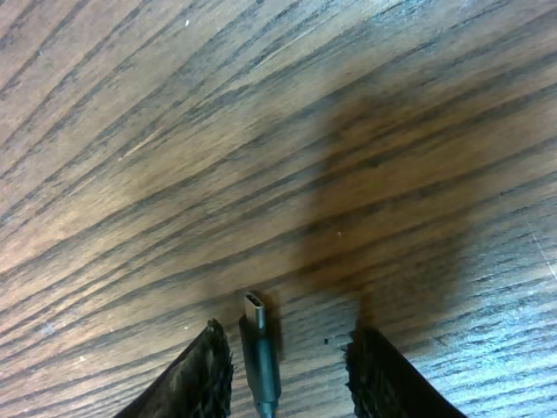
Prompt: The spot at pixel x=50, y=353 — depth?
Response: 13.1 cm.

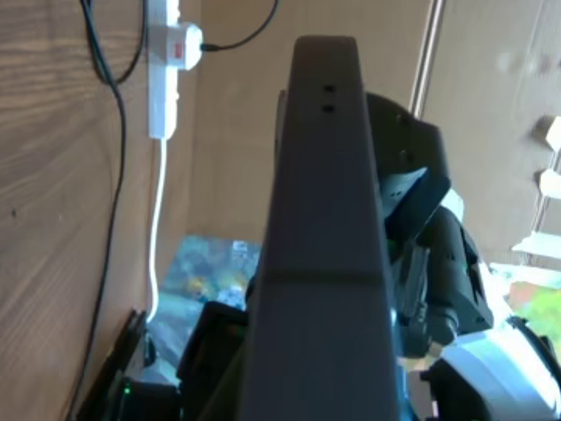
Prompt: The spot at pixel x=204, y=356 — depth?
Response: 23.4 cm.

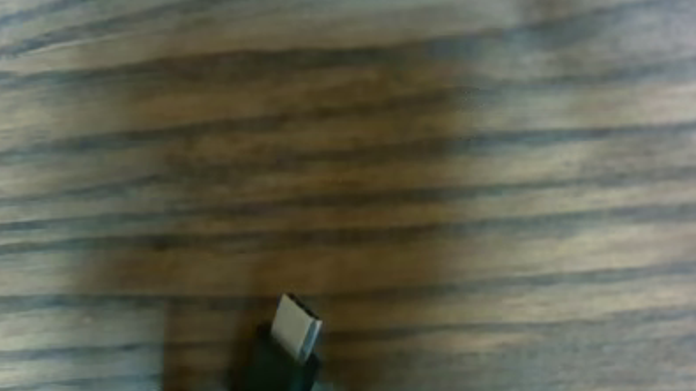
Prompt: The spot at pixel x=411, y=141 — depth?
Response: 8.8 cm.

